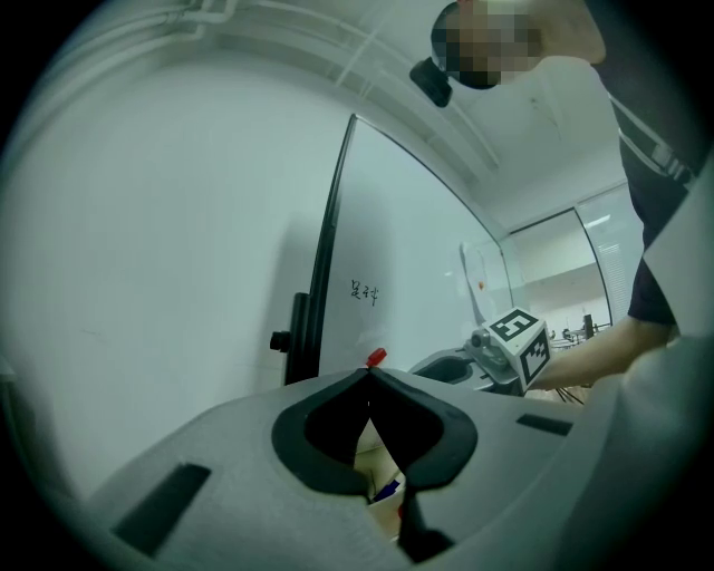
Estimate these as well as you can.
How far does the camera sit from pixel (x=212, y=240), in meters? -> Roughly 0.408 meters
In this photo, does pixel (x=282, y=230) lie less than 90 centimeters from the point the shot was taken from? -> Yes
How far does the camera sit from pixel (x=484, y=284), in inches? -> Roughly 21.8 inches
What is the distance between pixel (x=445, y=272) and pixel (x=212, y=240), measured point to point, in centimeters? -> Roughly 67.9 centimeters
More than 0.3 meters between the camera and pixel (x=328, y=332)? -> No
